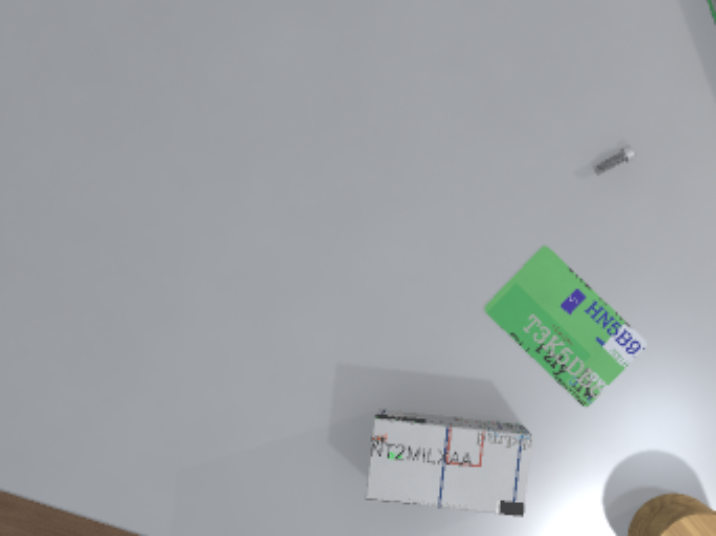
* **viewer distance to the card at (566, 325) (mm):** 497
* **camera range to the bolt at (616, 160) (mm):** 495
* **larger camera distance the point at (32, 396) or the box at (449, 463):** point at (32, 396)
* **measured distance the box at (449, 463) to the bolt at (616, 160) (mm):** 203
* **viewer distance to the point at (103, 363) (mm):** 522
